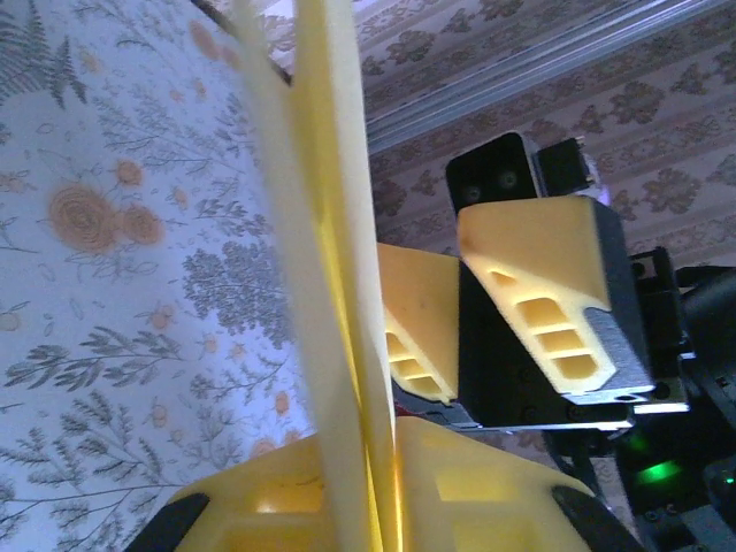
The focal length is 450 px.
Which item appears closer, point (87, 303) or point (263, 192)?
point (87, 303)

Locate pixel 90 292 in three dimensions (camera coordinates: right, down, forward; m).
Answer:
(-0.167, 0.009, 0.263)

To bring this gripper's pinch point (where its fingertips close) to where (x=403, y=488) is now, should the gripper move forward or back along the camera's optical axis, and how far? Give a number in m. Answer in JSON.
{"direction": "back", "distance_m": 0.028}

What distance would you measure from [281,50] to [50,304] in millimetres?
451

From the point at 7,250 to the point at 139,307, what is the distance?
0.079 meters

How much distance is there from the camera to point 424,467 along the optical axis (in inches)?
2.76

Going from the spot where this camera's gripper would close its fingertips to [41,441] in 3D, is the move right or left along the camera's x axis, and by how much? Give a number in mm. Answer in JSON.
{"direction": "left", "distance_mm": 164}

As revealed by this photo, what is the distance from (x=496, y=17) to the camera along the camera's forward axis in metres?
0.612

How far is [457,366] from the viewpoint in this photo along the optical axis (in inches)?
6.37

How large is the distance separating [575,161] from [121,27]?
357mm

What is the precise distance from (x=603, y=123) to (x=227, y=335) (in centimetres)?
62.2

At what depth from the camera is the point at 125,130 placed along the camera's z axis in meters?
0.322

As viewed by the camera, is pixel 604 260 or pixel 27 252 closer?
pixel 604 260

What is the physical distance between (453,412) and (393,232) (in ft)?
2.086

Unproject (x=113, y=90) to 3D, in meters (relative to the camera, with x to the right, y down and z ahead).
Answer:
(-0.188, -0.136, 0.323)

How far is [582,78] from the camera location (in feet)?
2.253

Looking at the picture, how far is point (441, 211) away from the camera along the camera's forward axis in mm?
755

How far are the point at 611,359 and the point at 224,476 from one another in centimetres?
10.1

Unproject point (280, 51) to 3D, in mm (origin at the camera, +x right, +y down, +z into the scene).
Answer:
(-118, -289, 570)

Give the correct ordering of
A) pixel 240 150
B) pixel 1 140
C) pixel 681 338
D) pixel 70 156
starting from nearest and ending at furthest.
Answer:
pixel 681 338 < pixel 1 140 < pixel 70 156 < pixel 240 150

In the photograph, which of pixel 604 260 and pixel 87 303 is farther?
pixel 87 303

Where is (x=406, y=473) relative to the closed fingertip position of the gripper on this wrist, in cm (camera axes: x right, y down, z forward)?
(0.4, -0.4, -2.5)

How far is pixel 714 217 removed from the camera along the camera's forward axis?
0.591 m

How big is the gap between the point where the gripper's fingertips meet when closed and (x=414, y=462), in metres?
0.024

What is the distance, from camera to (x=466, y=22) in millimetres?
605

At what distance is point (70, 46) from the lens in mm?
300

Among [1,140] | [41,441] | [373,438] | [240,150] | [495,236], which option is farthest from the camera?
[240,150]
